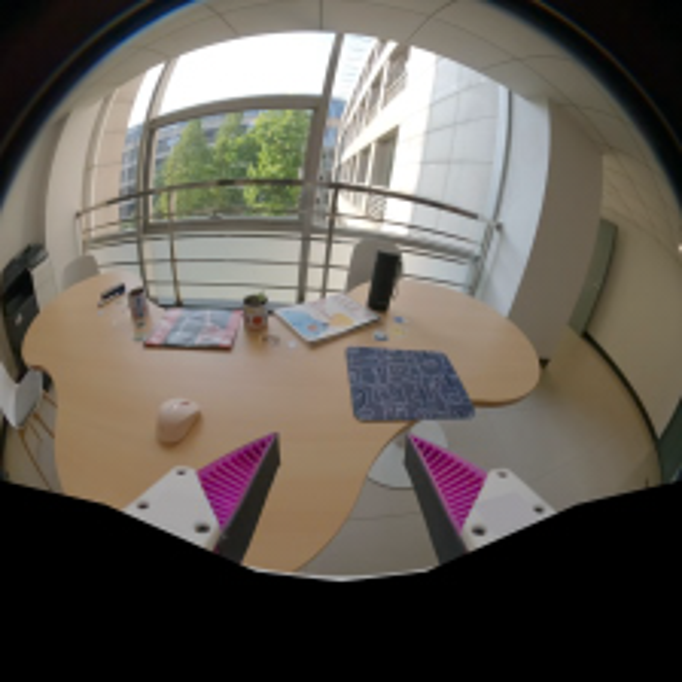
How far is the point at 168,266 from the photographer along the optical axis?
74.95 inches

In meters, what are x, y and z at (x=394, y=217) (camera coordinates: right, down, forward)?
(0.428, -0.991, 1.972)

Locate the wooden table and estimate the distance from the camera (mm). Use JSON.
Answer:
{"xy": [290, 397], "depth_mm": 548}

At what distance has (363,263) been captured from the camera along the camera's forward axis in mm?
1581

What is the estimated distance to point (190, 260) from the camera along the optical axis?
1.829 m

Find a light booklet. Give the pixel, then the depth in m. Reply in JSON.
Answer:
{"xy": [190, 327], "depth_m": 0.686}

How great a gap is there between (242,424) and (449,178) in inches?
122.09

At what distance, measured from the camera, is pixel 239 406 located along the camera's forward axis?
0.501 metres

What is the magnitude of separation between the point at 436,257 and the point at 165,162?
8.085 feet

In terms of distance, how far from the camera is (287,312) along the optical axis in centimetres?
81.9

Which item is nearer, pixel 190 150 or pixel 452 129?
pixel 190 150

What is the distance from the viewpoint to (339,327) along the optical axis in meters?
0.785

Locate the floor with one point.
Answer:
[564, 412]

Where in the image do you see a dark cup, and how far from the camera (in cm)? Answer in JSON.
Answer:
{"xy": [257, 312], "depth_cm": 68.9}

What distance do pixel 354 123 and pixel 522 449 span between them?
8.939ft

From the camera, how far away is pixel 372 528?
0.953 meters

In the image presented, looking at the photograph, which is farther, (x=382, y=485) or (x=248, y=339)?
(x=382, y=485)

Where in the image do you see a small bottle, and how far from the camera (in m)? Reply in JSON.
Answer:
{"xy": [138, 305], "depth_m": 0.671}

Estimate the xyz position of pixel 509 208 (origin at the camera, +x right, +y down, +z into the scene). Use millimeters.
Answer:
(1389, -1083, 1659)

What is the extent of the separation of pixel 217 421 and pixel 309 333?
359 mm

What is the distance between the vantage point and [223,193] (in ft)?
5.368
